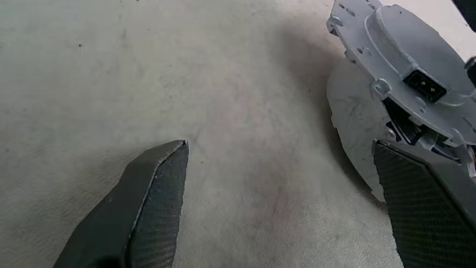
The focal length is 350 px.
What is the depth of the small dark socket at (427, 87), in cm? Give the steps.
Actual span ≈ 1.5 cm
Opposite edges: (409, 75), (440, 97)
Span in the image = √((440 − 409)² + (97 − 75)²) = 38 px
Distance from the camera = focal length × actual span ÷ span in the image = 350 × 1.5 ÷ 38 = 13.8 cm
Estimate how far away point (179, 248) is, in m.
0.088
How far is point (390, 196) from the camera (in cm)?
9.8
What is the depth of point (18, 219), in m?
0.075
